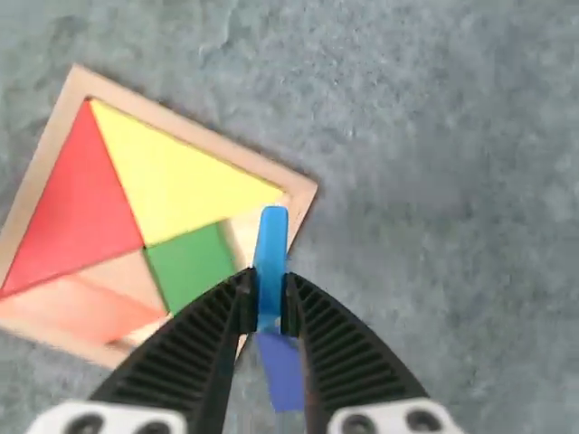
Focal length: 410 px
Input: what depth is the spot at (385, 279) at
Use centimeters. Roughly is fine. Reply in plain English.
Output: The spot at (385, 279) appears at a camera distance of 22 cm.
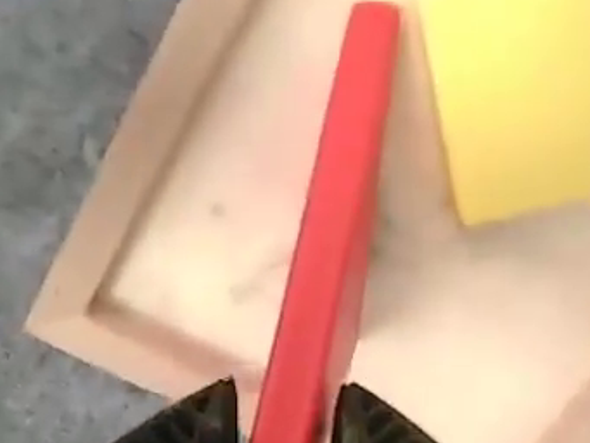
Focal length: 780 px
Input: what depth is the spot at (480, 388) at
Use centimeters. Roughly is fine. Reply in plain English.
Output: The spot at (480, 388) appears at a camera distance of 18 cm.
